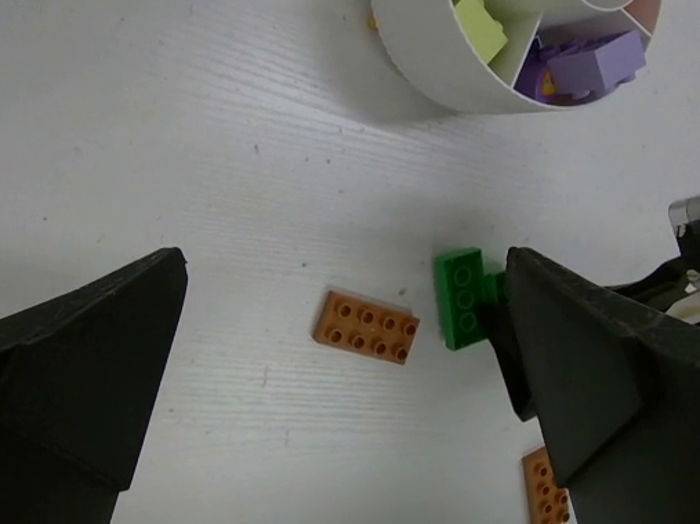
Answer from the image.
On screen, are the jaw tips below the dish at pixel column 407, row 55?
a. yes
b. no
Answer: a
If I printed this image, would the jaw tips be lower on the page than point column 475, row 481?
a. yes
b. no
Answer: b
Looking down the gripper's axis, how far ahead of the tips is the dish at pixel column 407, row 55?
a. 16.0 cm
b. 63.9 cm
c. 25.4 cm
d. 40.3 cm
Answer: a
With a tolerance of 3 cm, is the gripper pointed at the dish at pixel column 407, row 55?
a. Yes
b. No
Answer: b
